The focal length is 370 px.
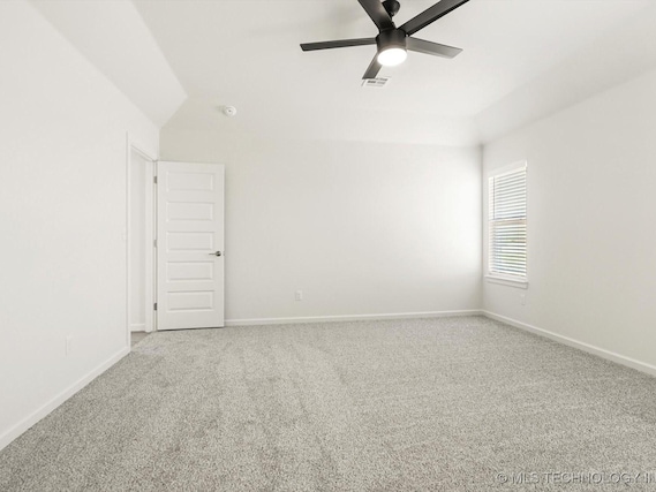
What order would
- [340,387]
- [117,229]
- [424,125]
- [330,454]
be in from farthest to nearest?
[424,125] → [117,229] → [340,387] → [330,454]

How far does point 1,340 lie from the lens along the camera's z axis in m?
1.99

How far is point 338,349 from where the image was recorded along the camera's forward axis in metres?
3.71

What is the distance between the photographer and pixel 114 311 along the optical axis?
11.0 feet

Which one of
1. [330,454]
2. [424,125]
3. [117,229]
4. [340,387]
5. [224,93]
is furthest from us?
[424,125]

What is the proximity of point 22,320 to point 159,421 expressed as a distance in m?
0.98

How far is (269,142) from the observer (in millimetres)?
4852

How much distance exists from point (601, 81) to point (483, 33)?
127 centimetres

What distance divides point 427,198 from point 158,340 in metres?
3.89

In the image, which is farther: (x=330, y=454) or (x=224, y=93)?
(x=224, y=93)

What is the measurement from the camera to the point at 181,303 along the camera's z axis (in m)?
4.58

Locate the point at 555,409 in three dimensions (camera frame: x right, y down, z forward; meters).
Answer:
(1.46, 1.05, 2.31)

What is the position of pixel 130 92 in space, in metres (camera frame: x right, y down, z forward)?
(-1.86, -1.45, 3.50)

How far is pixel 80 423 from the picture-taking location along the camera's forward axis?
7.32 feet

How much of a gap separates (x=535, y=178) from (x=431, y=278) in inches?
73.3

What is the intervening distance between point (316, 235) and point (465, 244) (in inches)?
85.9

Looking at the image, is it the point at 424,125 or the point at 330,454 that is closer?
the point at 330,454

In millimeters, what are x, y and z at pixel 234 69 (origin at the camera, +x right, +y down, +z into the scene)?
(-888, -1682, 3507)

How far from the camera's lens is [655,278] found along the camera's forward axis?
9.50 ft

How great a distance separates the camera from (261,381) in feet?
9.39

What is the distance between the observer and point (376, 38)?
8.40 feet

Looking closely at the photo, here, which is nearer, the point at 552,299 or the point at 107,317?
the point at 107,317

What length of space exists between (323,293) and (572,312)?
288 centimetres
